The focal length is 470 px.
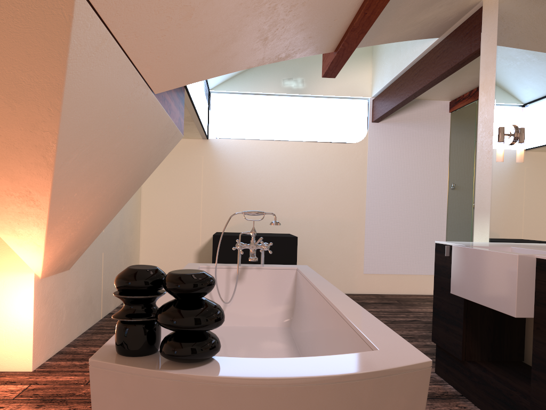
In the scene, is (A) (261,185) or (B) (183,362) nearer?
(B) (183,362)

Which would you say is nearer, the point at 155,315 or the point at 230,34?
the point at 155,315

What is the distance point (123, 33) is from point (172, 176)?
438 cm

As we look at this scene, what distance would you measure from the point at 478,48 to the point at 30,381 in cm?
364

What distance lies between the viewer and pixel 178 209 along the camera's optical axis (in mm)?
5876

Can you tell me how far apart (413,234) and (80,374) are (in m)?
4.46

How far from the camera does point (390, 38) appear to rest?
340 centimetres

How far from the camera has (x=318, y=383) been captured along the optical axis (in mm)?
1002

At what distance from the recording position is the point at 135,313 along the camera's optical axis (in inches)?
43.1

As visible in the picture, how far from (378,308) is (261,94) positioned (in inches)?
117

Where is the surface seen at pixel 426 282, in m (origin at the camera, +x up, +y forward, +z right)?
(-0.76, 6.13, 1.99)

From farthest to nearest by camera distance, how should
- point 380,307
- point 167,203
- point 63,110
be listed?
point 167,203 → point 380,307 → point 63,110

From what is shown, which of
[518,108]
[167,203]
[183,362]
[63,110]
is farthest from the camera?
[167,203]

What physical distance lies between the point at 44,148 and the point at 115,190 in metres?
1.17

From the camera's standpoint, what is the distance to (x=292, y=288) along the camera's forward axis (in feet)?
9.96

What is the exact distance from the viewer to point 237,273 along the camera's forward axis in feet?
9.95

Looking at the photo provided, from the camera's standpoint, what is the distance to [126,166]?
2747mm

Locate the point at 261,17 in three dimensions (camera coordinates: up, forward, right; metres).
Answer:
(0.89, 2.04, -0.05)

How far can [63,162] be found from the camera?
75.5 inches

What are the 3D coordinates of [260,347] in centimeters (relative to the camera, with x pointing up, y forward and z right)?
(-65, 249, -7)

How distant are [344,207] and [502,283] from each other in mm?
3943

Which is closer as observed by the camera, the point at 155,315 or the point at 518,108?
the point at 155,315

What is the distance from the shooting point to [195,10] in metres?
1.67
